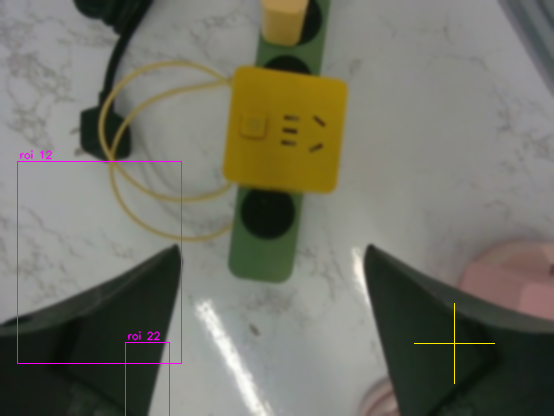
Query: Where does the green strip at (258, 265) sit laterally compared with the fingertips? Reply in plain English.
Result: The lateral shift required before the jaws line up with the green strip at (258, 265) is 0.010m left.
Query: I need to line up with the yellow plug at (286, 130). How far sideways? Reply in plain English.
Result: The off-center distance of the yellow plug at (286, 130) from the gripper centerline is 0.008m right.
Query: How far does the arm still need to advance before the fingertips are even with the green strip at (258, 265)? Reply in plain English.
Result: The fingertips would draw even with the green strip at (258, 265) after a forward move of 0.041m.
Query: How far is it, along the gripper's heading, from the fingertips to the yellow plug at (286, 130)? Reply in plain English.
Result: The forward offset of the yellow plug at (286, 130) from the gripper's fingertips along the gripper's axis is 0.060m.
